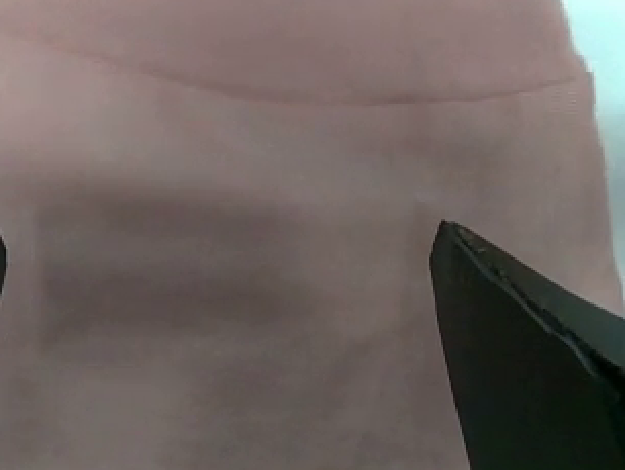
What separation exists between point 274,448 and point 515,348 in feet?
0.325

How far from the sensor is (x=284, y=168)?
17.5 centimetres

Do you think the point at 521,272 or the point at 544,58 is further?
the point at 544,58

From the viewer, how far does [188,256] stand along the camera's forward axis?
0.178m

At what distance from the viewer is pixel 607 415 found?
0.082 m

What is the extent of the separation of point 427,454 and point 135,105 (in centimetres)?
10.7

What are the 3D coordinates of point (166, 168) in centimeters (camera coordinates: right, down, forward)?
(-3.2, -1.5, 17.2)

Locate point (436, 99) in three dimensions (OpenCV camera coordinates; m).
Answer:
(0.027, -0.030, 0.175)

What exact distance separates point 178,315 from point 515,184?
81 millimetres

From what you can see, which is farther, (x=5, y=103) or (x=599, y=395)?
(x=5, y=103)

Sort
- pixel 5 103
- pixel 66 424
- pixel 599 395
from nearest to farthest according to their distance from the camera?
pixel 599 395 → pixel 5 103 → pixel 66 424

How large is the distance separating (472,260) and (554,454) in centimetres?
3.7

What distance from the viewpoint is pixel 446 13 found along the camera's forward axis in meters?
0.170

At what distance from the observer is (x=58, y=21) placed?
161 mm

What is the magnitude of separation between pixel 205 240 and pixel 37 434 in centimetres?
6.1

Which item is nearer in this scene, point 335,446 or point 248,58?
point 248,58

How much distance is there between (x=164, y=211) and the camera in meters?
0.175

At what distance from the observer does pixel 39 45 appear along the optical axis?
0.530 feet

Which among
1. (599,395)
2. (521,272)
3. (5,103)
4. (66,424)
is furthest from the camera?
(66,424)

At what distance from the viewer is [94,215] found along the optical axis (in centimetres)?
17.3

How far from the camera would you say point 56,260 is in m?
0.175

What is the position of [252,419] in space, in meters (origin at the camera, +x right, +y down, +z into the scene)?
(-0.014, 0.043, 0.191)

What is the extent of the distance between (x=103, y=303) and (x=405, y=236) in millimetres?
69
